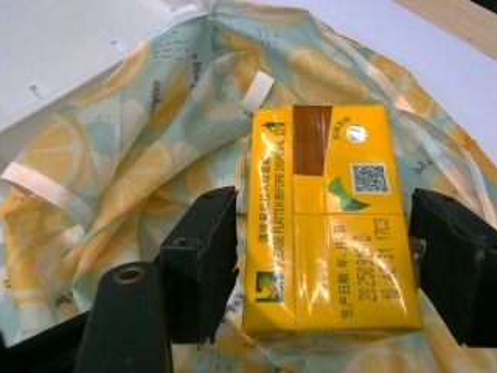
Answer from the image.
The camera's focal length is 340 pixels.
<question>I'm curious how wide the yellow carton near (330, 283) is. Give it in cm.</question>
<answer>4.2</answer>
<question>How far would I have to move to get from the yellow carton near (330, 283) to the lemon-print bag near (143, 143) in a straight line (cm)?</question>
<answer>11.3</answer>
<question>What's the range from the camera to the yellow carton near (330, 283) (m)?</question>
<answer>0.086</answer>
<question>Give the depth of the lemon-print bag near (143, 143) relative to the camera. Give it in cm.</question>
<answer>15.4</answer>
